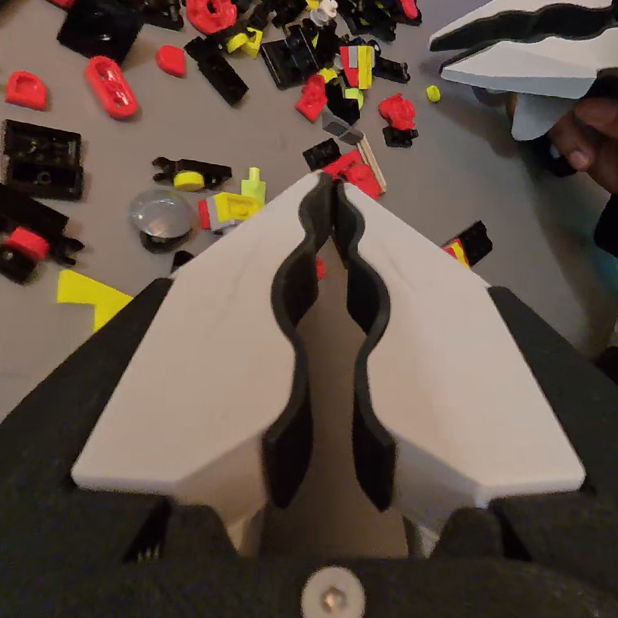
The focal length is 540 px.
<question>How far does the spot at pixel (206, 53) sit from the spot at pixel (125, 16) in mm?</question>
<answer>29 mm</answer>
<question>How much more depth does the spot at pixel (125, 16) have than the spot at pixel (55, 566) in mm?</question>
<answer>69 mm</answer>
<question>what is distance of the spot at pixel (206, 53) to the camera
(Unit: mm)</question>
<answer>156 mm</answer>
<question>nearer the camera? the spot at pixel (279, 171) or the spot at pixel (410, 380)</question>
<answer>The spot at pixel (410, 380)</answer>
